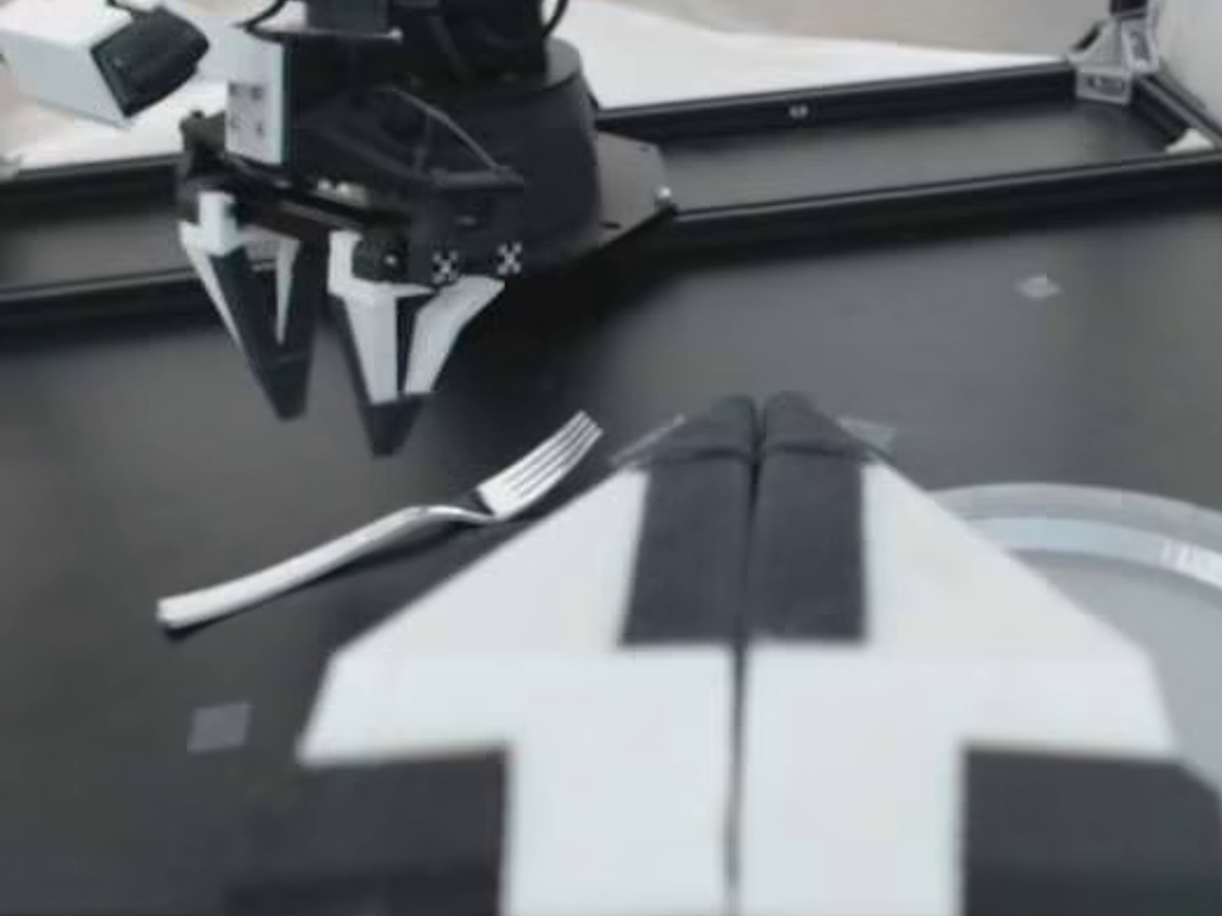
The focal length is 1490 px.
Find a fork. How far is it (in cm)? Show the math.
Pixel: (522, 484)
Opposite edges: (178, 630), (596, 443)
Size in the image = √((596 − 178)² + (630 − 443)²) = 458 px
True size ≈ 18.9 cm
Distance = focal length × true size / size in the image = 1490 × 18.9 / 458 = 61.5 cm
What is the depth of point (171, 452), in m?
0.68
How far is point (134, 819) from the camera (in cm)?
48.3
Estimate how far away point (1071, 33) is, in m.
1.06
